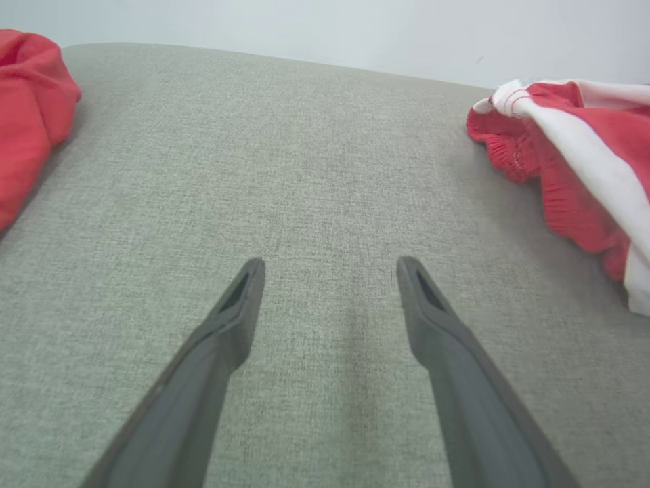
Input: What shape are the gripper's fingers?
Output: Long, angled and narrowing to rounded tips
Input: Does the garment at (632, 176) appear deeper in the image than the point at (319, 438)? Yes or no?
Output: Yes.
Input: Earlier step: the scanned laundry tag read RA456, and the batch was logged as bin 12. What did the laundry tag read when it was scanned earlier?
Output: RA456
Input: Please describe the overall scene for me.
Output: Two dark gripper fingers reach in from the bottom over a mostly empty grey-green surface. A red piece of fabric is at the left edge, and a crumpled red and white one is at the right edge. Behind the surface is a plain pale background.
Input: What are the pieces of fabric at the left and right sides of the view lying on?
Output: A grey-green surface
